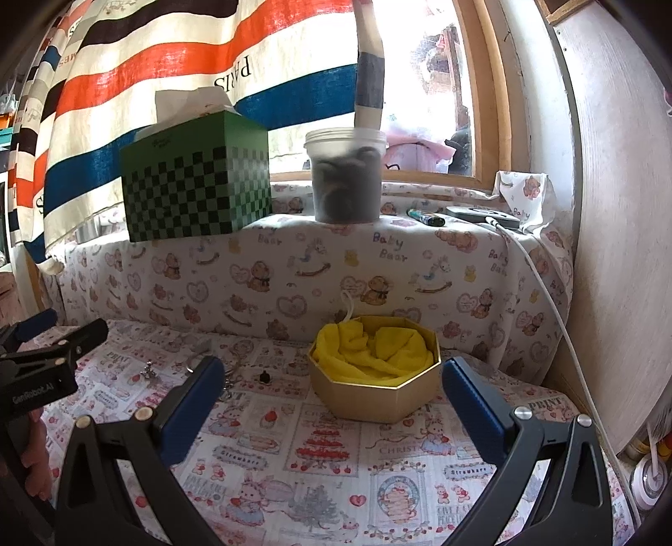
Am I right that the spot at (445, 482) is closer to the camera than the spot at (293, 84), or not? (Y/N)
Y
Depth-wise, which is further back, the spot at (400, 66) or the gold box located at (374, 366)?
the spot at (400, 66)
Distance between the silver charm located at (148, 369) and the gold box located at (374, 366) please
253 mm
